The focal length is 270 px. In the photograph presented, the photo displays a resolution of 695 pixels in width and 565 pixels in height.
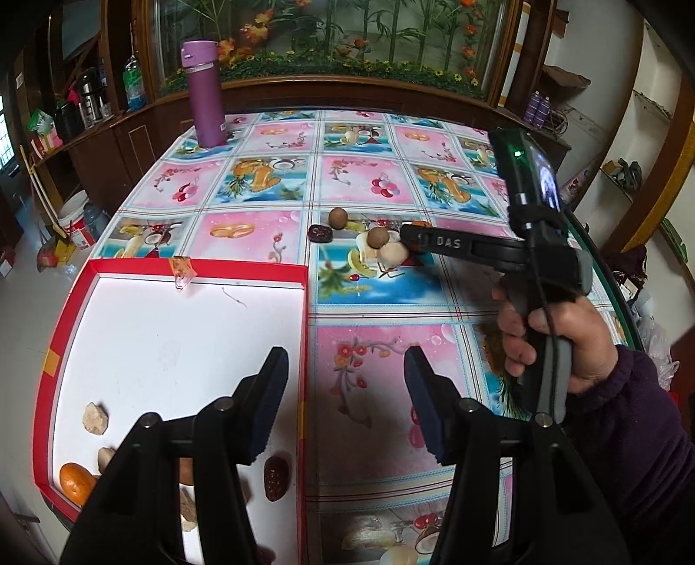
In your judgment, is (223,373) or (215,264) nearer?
(223,373)

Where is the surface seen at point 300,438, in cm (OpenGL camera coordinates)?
(-2.8, -9.7, -14.9)

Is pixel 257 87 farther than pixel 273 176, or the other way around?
pixel 257 87

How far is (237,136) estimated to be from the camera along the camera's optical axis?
0.44 m

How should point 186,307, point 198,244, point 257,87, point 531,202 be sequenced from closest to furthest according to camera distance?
point 531,202
point 186,307
point 198,244
point 257,87

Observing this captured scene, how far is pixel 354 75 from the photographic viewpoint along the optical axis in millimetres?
969

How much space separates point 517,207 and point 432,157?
0.35m

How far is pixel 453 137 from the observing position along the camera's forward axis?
484 millimetres

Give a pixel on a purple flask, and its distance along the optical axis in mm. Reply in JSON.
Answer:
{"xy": [204, 94], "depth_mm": 326}

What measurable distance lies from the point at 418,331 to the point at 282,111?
56.4 centimetres

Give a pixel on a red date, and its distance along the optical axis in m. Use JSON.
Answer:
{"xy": [275, 478], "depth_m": 0.131}

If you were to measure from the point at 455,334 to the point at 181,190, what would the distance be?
404mm

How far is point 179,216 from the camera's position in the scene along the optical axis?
11.43 inches

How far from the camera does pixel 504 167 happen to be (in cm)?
14.4

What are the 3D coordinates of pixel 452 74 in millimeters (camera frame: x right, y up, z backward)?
(556, 1097, -968)

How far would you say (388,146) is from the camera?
0.44 m

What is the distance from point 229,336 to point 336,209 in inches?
6.61

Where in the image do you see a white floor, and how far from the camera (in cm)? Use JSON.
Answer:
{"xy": [173, 330], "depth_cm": 19.6}

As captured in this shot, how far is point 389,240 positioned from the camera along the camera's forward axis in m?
0.28

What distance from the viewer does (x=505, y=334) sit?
18.3 cm
